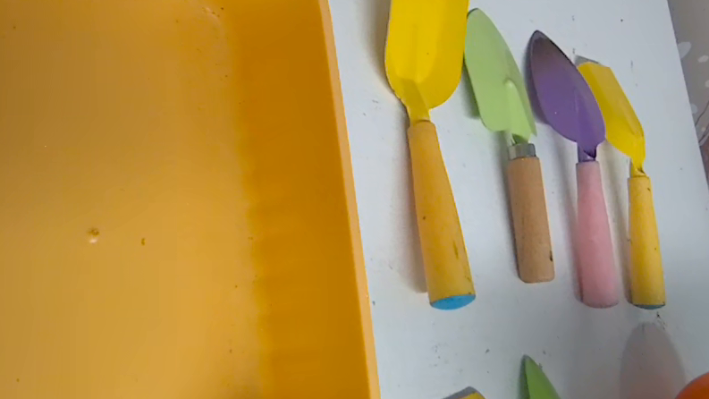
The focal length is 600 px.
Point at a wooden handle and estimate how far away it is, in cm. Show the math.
Location: (434, 199)
Edge pixels: (417, 122), (454, 308)
Size in pixels = sqrt((454 - 417)^2 + (308 - 122)^2) = 190 px
Physical size ≈ 10.3 cm
Depth = focal length * physical size / size in pixels = 600 * 10.3 / 190 = 32.5 cm
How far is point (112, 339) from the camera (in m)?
0.227
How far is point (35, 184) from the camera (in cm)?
22.1
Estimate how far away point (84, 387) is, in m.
0.217
